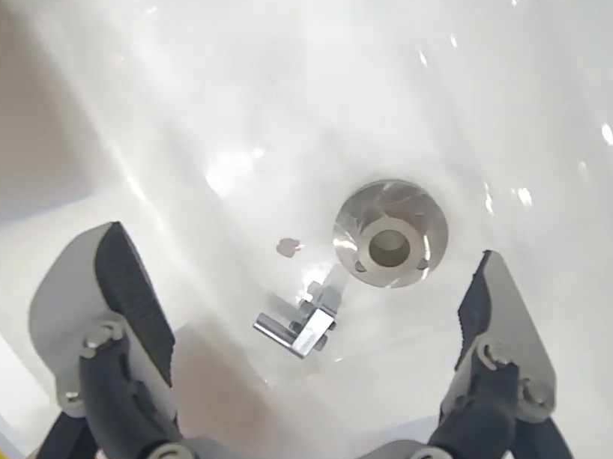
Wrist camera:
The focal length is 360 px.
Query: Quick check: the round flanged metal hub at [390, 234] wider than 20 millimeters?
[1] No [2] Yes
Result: 2
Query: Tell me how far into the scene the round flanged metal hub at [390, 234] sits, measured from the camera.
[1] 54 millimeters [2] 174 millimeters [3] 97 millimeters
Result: 2
